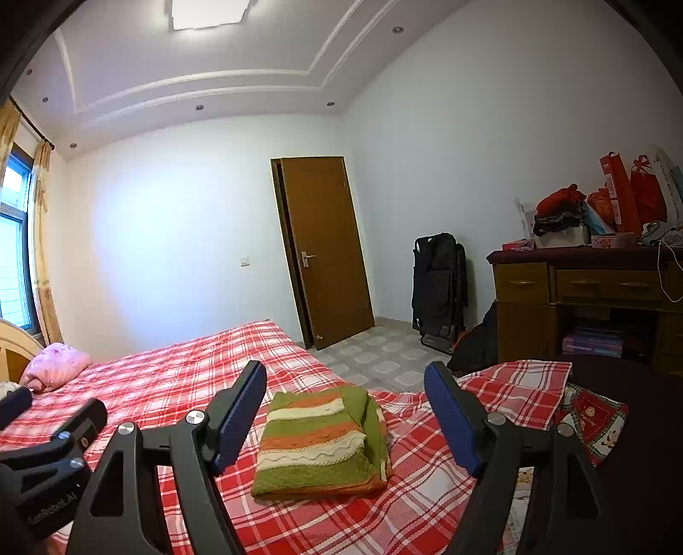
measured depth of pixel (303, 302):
2.72m
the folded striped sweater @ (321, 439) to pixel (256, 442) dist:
0.16m
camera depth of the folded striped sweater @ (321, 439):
0.38m
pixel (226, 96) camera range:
1.89m
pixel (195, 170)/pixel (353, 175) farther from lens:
pixel (353, 175)
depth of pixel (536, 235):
1.00m
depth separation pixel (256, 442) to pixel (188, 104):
1.33m
